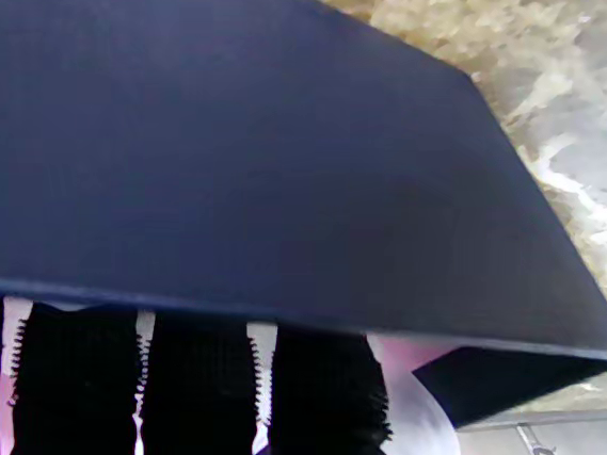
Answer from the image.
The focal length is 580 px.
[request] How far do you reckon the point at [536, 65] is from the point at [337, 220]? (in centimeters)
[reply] 10.4
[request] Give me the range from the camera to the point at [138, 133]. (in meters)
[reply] 0.066
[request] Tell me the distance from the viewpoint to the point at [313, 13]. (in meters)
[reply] 0.120
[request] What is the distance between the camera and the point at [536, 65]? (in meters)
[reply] 0.163
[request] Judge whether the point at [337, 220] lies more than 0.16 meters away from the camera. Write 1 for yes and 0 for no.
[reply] 0
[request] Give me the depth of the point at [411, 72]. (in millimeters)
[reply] 134
